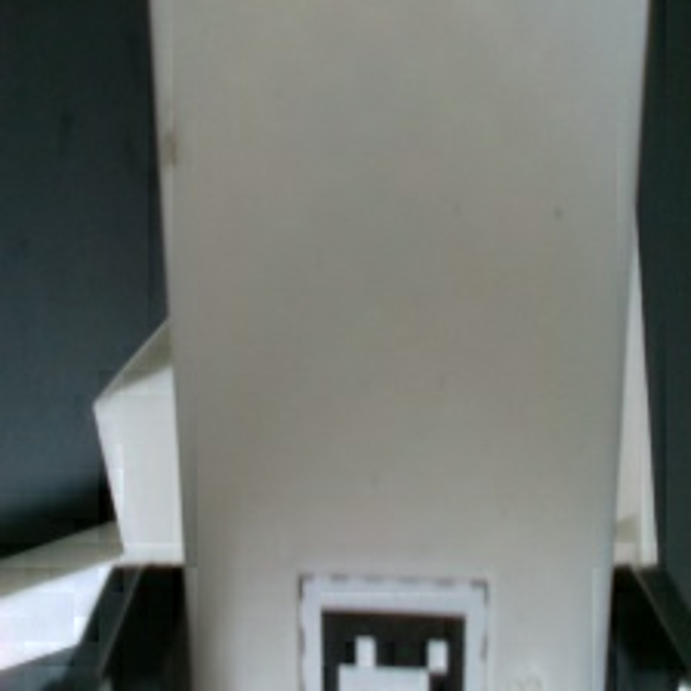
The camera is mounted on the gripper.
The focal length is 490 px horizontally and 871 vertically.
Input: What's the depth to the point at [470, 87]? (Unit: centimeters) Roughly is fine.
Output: 6
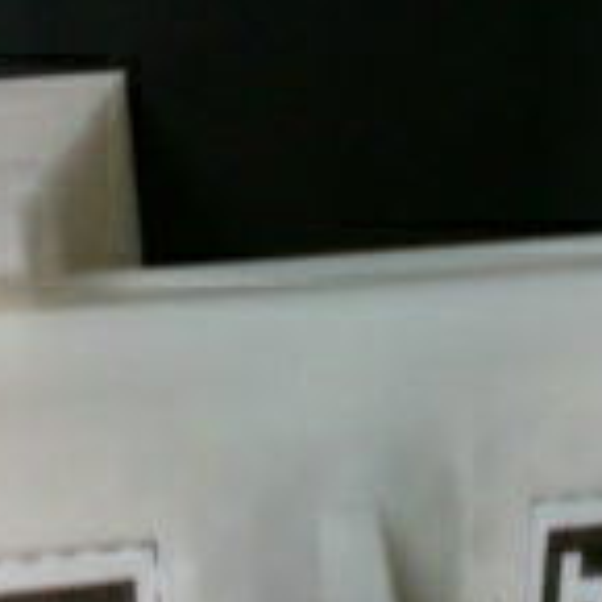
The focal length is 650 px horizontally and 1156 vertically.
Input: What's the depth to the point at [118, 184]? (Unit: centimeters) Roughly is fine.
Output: 12
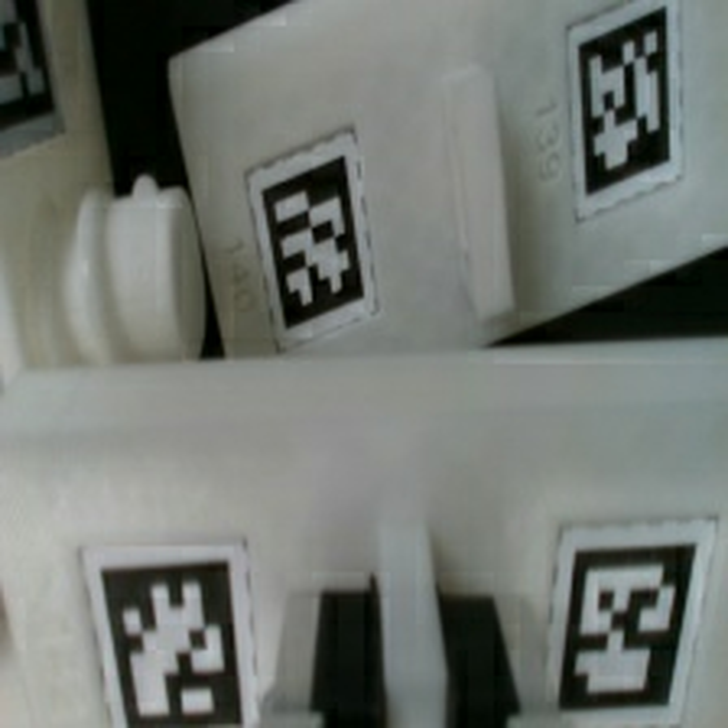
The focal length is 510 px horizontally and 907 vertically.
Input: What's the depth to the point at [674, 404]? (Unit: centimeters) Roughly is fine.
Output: 7
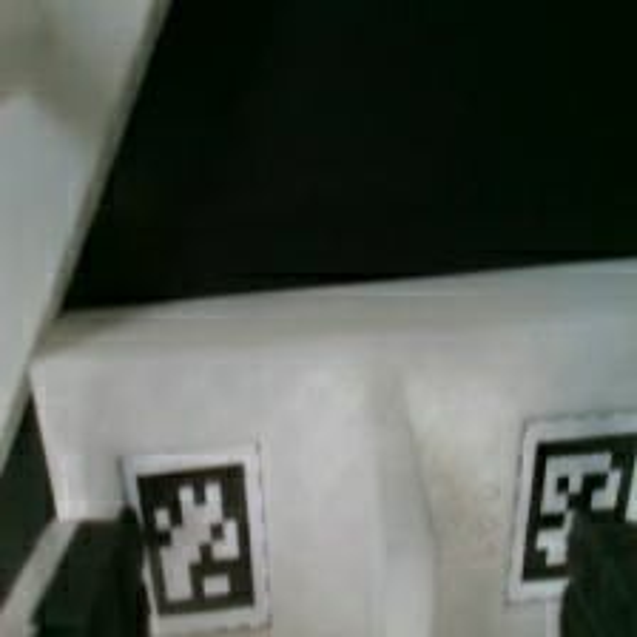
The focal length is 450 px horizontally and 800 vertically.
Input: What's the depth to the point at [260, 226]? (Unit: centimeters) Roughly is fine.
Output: 9
